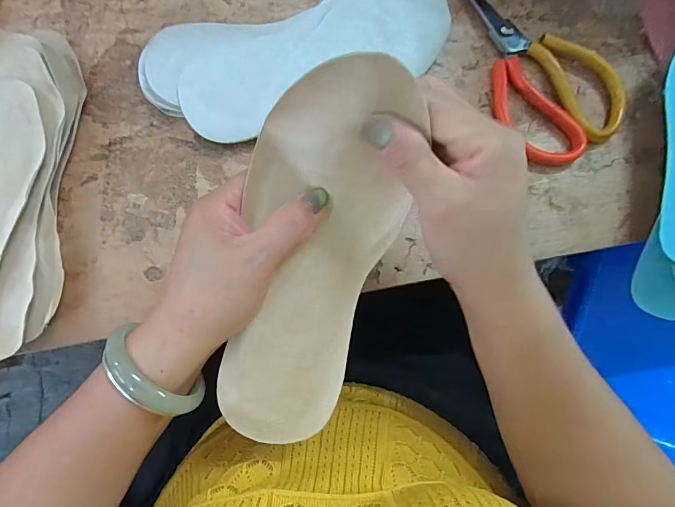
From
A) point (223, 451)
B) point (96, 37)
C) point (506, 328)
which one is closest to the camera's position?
point (506, 328)

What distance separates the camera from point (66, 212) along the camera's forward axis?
1.071 ft

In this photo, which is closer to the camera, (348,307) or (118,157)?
(348,307)

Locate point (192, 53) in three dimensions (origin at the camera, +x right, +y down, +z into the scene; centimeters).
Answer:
(-12.2, -16.4, 34.5)

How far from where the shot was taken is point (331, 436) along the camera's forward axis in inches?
11.56

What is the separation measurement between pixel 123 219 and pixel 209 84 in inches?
5.20

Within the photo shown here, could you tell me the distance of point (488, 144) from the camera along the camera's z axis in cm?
21.4

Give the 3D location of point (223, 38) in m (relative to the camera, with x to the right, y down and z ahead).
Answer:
(-0.097, -0.179, 0.353)

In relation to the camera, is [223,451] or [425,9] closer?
[223,451]

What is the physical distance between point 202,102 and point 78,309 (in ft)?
0.646

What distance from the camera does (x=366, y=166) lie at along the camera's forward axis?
24.0 centimetres

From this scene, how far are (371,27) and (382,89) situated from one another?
0.650ft

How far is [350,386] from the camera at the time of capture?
347 mm

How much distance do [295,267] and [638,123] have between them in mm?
335

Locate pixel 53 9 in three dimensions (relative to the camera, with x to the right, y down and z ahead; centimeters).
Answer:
(-25.3, -21.5, 36.0)

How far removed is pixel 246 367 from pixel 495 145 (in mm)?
185

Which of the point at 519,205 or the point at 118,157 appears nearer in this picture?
the point at 519,205

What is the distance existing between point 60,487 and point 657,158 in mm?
497

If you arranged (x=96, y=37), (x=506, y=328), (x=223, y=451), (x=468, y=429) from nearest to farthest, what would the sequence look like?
(x=506, y=328)
(x=223, y=451)
(x=96, y=37)
(x=468, y=429)

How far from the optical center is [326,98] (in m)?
0.218

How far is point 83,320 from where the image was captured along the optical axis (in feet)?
1.013

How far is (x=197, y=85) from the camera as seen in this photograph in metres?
0.343

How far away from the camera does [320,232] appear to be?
0.258 meters
